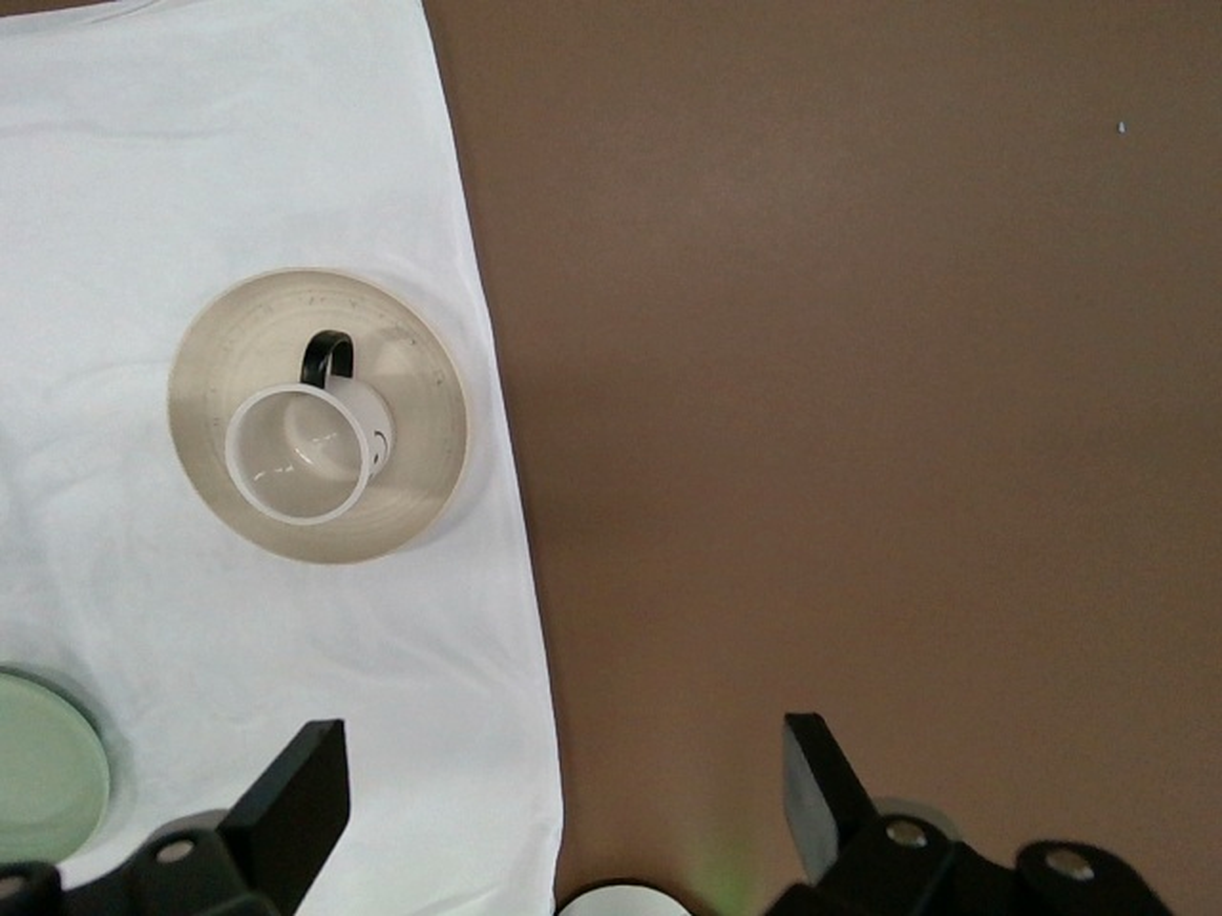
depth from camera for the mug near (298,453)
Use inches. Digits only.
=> 22.8
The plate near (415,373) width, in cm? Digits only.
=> 22.4
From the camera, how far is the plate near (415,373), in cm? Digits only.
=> 56.6
